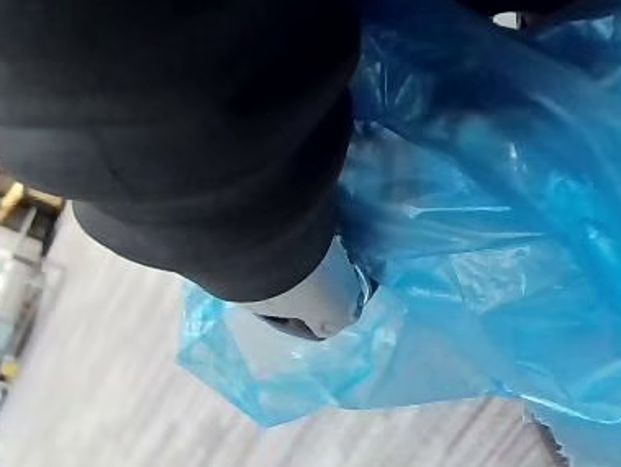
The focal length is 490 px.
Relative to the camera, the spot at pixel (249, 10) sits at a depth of 10.5cm.
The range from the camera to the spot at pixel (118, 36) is 9.8cm.
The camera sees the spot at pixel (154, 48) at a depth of 10.0cm.
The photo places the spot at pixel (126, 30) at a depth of 9.7cm.
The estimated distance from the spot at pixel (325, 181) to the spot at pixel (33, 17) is 5.9cm.
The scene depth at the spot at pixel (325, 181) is 9.2cm.
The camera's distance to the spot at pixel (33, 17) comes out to 9.6cm.
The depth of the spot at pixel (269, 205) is 9.0cm.
